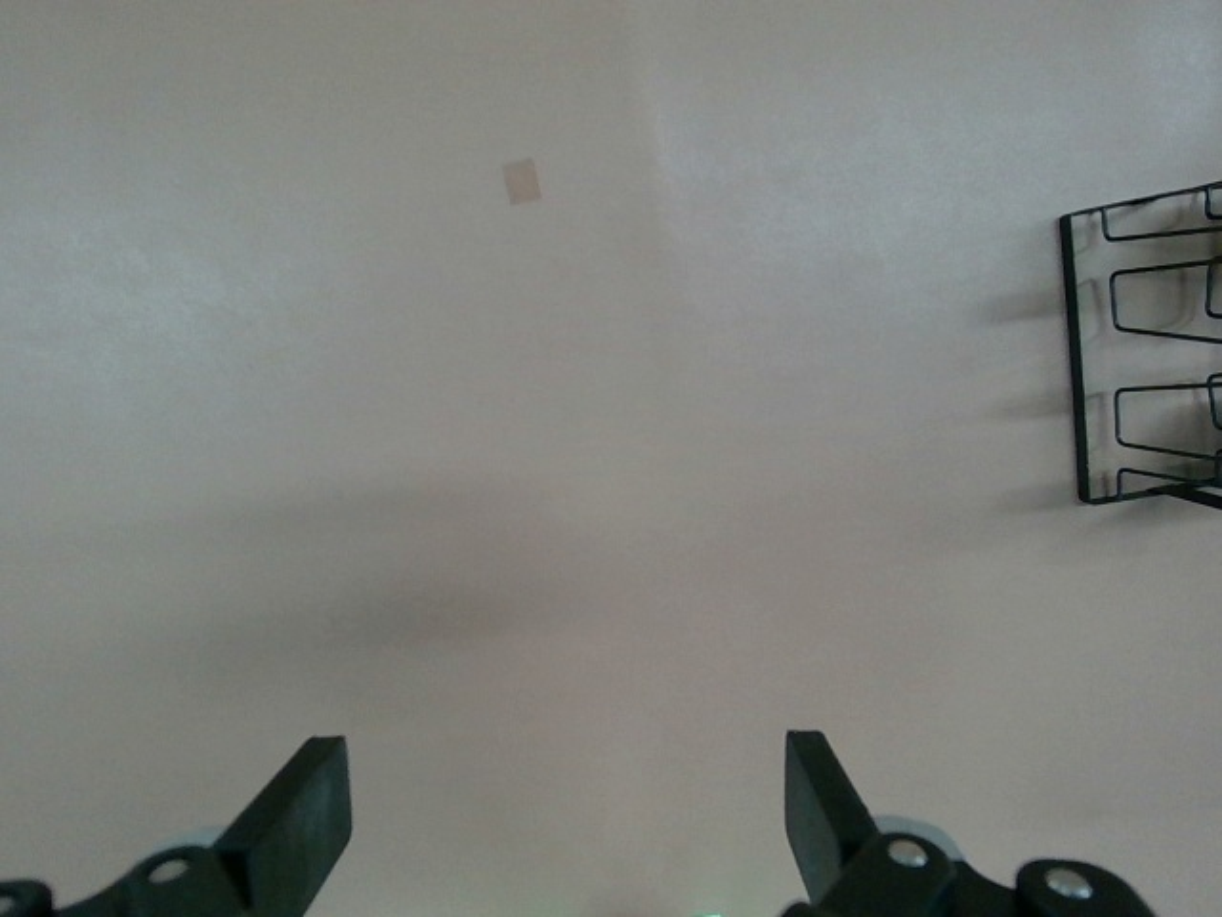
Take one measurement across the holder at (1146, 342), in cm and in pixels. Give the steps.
Physical size ~ 22.8 cm
Edges: (1139, 199), (1139, 497)
Apparent size = 497 - 199 = 298 px
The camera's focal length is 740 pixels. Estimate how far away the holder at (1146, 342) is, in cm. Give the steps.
Distance from the camera = focal length * physical size / apparent size = 740 * 22.8 / 298 = 56.6 cm
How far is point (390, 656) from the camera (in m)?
0.613
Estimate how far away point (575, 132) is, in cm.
54.1
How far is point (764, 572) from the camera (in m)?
0.600
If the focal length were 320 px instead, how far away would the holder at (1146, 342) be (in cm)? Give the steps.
Distance from the camera = focal length * physical size / apparent size = 320 * 22.8 / 298 = 24.5 cm
